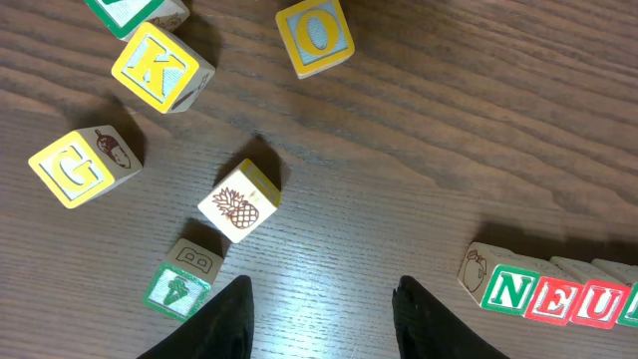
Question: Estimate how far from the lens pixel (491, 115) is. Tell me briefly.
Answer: I'd estimate 7.6 in.

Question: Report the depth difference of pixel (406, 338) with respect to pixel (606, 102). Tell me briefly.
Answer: Something like -4.4 in.

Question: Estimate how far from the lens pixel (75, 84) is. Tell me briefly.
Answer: 6.9 in or so.

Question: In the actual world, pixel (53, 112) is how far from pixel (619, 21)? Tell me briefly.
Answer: Roughly 12.8 in in a straight line.

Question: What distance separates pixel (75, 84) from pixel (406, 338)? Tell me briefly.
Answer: Around 8.0 in, point to point.

